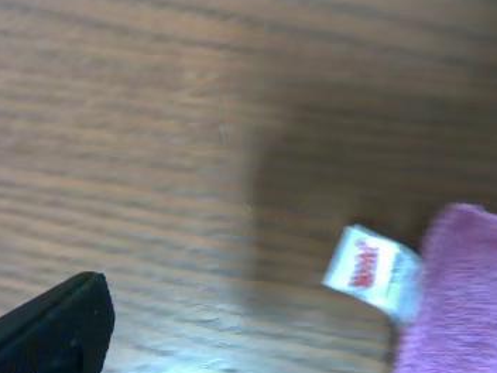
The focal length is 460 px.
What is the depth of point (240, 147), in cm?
16.3
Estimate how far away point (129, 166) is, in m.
0.16
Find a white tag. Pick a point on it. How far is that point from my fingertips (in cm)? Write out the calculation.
Where the fingertips would meet: pixel (308, 292), depth ≈ 9.5 cm
White tag: pixel (373, 269), depth ≈ 15.2 cm
Forward = object depth - fingertip depth = 15.2 - 9.5 = 5.7 cm
Right of the fingertips ≈ 2.1 cm
Down from the fingertips ≈ 1.2 cm
Straight-line distance = √(forward² + right² + down²) = √(5.7² + 2.1² + 1.2²) = 6.2 cm
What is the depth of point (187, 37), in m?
0.17
